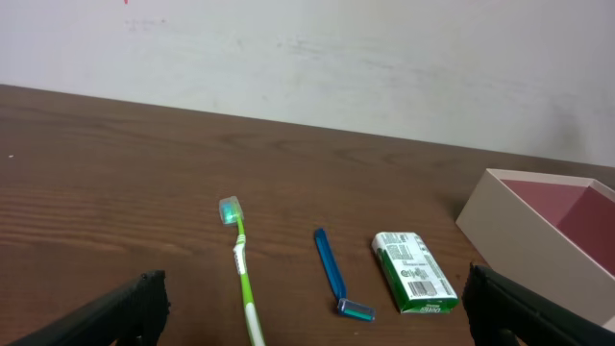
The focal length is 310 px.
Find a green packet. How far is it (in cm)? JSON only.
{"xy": [413, 272], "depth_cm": 30.4}
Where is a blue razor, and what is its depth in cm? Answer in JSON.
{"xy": [330, 272], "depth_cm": 31.0}
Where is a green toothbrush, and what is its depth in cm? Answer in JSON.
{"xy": [240, 264], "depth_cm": 29.4}
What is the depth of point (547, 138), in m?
0.718
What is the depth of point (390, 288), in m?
0.315
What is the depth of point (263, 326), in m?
0.255
